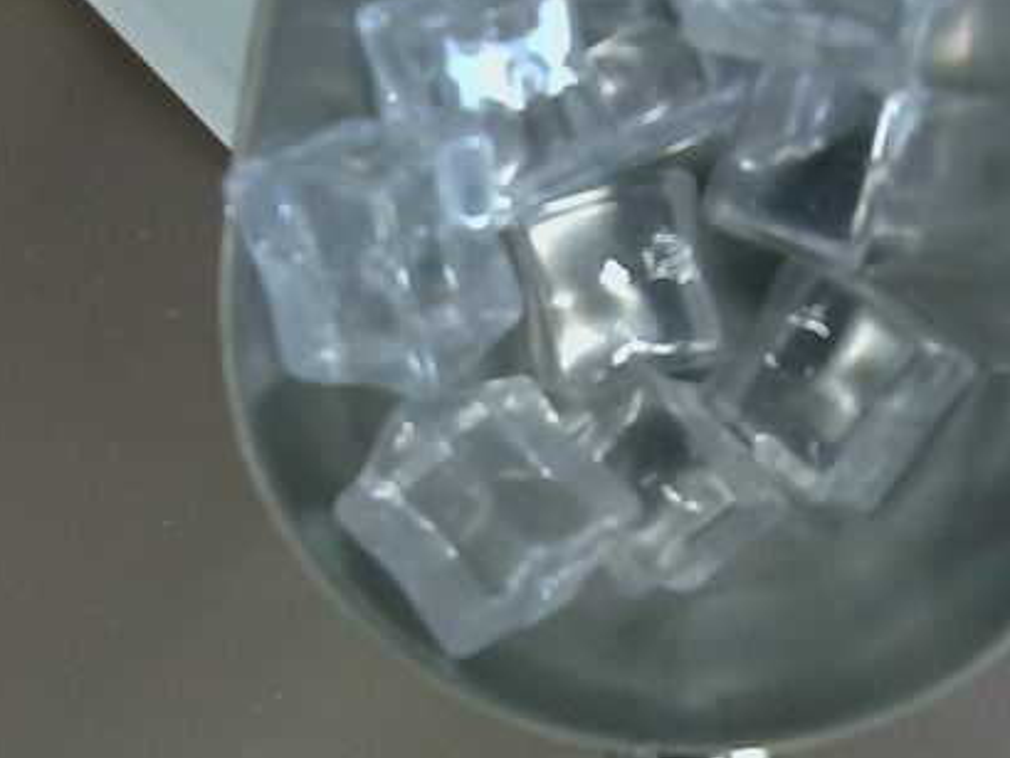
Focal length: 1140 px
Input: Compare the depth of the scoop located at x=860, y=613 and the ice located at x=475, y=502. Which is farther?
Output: scoop
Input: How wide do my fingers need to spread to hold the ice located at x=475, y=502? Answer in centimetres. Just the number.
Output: 3
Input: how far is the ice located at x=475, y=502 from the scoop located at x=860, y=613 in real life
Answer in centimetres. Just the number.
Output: 7
